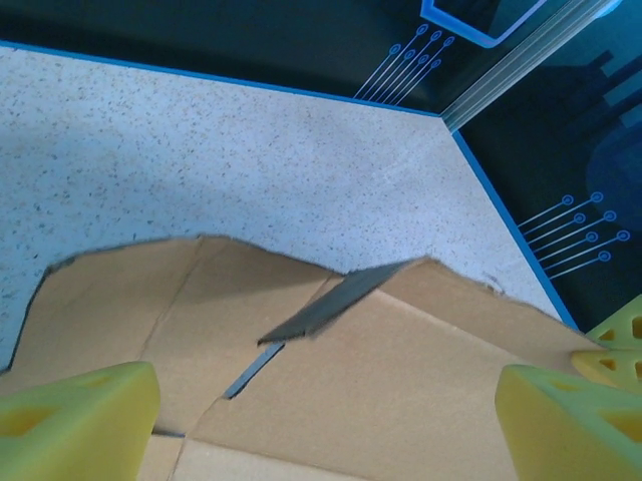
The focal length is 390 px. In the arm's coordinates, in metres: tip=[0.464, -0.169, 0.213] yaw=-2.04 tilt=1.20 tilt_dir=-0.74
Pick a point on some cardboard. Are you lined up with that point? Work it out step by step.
Cardboard: at (382, 398)
Spot straight below the gripper: (130, 465)
Gap right in the image ≈ 0.107 m
Gap up in the image ≈ 0.034 m
Image right, in the arm's axes = (cos(yaw), sin(yaw)) = (cos(-2.04), sin(-2.04)) = (-0.452, -0.892)
Image up, in the arm's axes = (-sin(yaw), cos(yaw)) = (0.892, -0.452)
Move = gap right × image right + gap up × image up = 0.107 × (-0.452, -0.892) + 0.034 × (0.892, -0.452) = (-0.018, -0.111) m
New position = tip + move = (0.464, -0.169) + (-0.018, -0.111) = (0.446, -0.280) m
Length of the move = √((-0.018)² + (-0.111)²) = 0.112 m
Lined up (within 0.02 m)? 0.112 ≥ 0.02, so no
